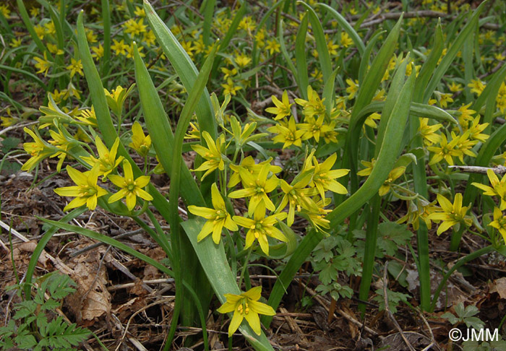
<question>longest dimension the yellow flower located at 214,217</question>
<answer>2.5 centimeters</answer>
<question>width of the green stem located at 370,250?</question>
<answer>0.5 centimeters</answer>
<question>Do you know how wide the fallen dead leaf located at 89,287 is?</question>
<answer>2.1 centimeters</answer>
